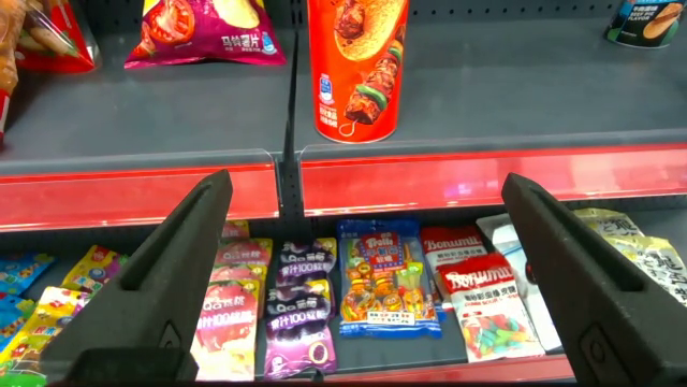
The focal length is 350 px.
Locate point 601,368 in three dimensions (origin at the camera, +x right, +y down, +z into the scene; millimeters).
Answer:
(58, 37, 77)

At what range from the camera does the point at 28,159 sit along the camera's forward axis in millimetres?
248

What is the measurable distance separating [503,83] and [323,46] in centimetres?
20.6

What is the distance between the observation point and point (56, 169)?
0.24 meters

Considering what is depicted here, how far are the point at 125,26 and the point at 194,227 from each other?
47.6 centimetres

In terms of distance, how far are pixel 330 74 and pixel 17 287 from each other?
35.24 inches

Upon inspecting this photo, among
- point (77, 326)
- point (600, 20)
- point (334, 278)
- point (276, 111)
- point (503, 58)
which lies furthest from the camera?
point (334, 278)

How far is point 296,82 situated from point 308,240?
1.325 ft

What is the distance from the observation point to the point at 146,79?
0.36 meters

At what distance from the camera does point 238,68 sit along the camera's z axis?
1.227ft

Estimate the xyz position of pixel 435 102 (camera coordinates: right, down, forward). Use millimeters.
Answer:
(81, -86, 308)

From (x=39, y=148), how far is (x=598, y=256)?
34.4cm

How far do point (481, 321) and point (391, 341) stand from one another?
0.15 m

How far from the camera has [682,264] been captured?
677 millimetres

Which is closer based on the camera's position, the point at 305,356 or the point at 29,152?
the point at 29,152

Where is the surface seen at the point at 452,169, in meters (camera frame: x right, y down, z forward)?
(0.078, -0.022, 0.249)

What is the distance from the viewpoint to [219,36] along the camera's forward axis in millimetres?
354

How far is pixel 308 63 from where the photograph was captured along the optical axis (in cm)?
37.6

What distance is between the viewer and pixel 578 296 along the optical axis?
8.5 cm

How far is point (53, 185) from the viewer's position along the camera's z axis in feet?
0.81

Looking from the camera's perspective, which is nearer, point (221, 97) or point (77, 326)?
point (77, 326)

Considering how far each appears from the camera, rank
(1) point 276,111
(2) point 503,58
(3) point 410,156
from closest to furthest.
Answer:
(3) point 410,156, (1) point 276,111, (2) point 503,58
